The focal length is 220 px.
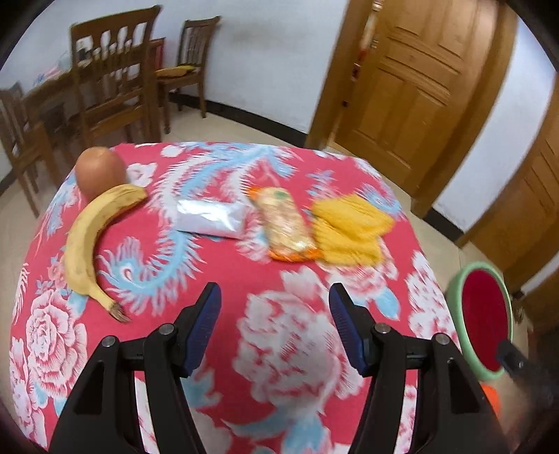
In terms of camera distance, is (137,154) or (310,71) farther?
(310,71)

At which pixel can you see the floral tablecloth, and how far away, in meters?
[279,331], 0.169 meters

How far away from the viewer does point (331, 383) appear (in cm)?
14.4

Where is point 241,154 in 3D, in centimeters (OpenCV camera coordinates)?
(-5.8, -12.3, 32.2)

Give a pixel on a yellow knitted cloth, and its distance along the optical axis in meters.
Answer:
(353, 230), 0.220 meters

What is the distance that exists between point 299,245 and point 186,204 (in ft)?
0.387

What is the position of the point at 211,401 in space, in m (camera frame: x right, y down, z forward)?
(-0.050, 0.129, 0.120)

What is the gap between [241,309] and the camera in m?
0.175

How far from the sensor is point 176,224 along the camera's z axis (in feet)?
0.709

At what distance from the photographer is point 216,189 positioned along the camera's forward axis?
10.29 inches

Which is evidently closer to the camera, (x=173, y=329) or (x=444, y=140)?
(x=173, y=329)

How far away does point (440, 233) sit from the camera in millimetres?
1216

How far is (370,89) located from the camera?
1.196m

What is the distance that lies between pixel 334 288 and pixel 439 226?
154.8 centimetres

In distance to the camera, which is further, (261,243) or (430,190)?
(430,190)

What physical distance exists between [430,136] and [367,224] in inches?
55.38

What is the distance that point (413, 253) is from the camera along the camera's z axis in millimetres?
259

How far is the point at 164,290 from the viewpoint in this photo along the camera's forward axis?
6.66 inches

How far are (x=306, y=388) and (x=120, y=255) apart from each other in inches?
8.46
